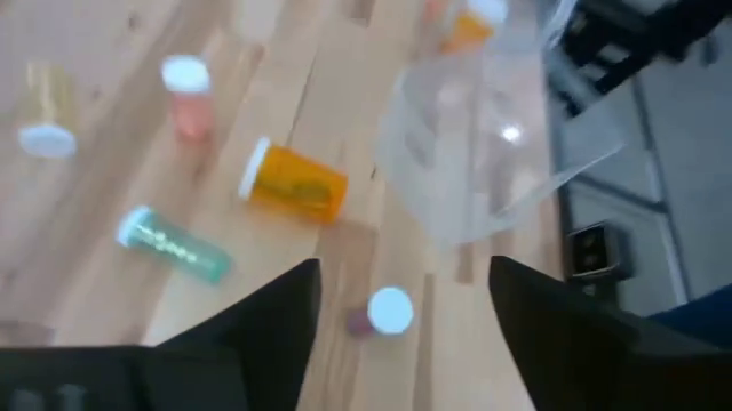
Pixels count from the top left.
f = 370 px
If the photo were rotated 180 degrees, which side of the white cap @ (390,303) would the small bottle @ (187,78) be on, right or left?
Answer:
Right
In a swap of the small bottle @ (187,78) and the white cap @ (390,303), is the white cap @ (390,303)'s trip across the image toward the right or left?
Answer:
Left
